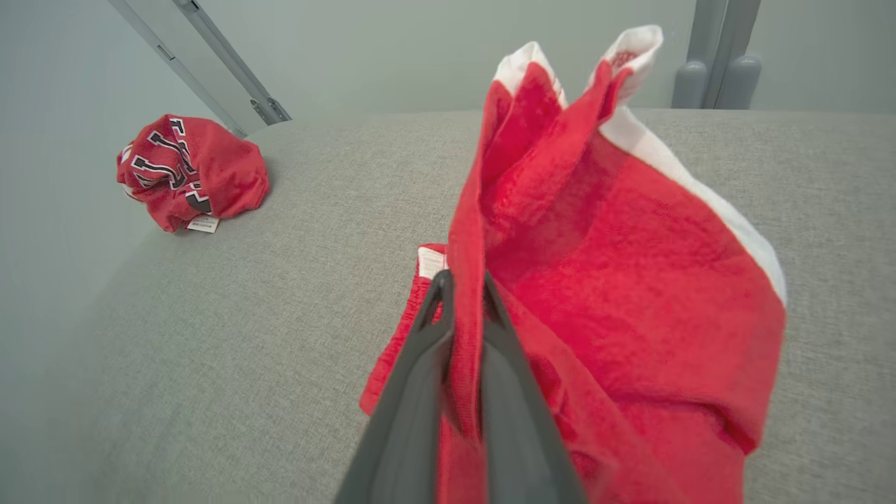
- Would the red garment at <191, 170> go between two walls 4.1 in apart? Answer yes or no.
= No
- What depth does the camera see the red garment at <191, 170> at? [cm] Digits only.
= 36.1
